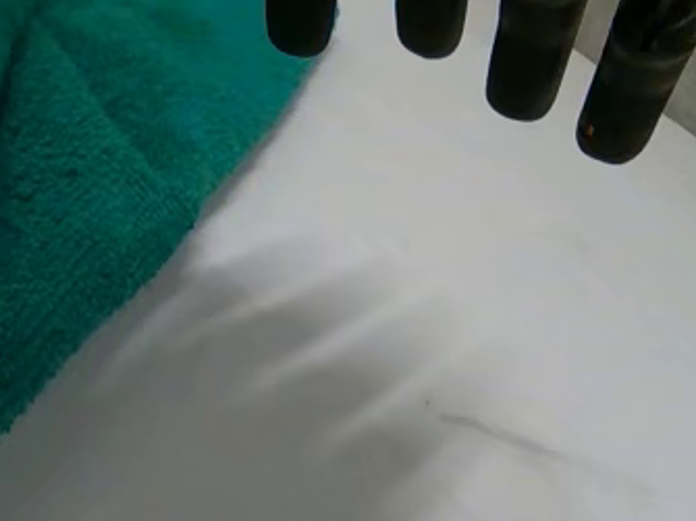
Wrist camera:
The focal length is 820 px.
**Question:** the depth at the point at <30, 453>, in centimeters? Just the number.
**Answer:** 16.3

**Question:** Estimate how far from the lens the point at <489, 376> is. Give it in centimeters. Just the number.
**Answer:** 27.1

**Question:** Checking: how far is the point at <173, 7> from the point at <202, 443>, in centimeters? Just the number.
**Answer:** 22.1

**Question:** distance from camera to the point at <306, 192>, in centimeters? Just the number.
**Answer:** 30.4

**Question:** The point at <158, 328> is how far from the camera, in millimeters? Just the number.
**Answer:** 212

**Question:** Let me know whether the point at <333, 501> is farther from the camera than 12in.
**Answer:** No

